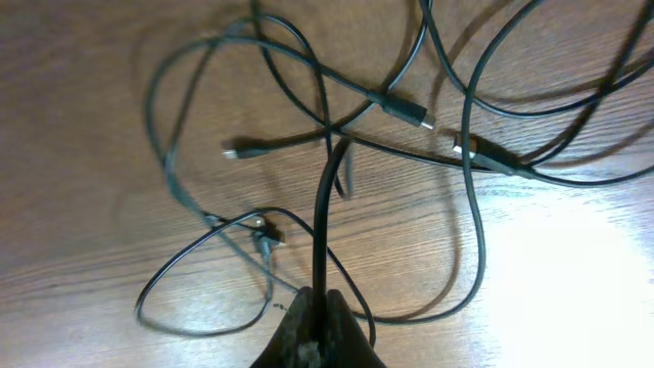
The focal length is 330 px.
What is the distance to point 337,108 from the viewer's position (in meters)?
0.205

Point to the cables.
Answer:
(405, 107)

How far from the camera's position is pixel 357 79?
197mm

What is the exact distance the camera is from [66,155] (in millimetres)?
243

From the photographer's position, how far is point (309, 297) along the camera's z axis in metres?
0.084

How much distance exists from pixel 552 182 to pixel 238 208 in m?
0.208

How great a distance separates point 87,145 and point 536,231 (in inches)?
12.55

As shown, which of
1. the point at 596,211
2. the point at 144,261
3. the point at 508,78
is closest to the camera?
the point at 508,78

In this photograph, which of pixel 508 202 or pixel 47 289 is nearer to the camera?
pixel 508 202

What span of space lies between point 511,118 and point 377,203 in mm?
96

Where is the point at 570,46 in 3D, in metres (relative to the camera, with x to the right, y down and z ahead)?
(0.133, -0.073, 0.177)

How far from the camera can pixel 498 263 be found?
9.09 inches

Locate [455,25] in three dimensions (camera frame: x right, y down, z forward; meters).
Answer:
(0.072, -0.086, 0.180)

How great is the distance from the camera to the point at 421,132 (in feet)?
0.669

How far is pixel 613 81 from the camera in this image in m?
0.180

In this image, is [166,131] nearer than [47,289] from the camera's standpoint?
Yes

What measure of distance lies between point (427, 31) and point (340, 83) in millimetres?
56

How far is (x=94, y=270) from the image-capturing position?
282 millimetres
